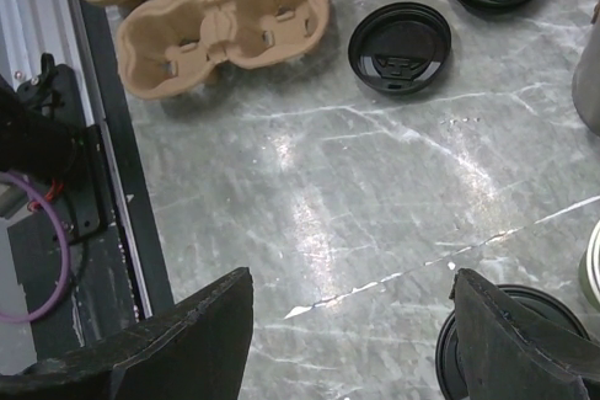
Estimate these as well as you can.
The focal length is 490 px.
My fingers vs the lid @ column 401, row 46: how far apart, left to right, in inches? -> right by 1.2 in
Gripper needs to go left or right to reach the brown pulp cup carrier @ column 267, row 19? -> left
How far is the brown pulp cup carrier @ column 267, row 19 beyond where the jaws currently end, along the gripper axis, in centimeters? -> roughly 37.9 cm
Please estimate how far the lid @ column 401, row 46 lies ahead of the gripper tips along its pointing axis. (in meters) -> roughly 0.321 m
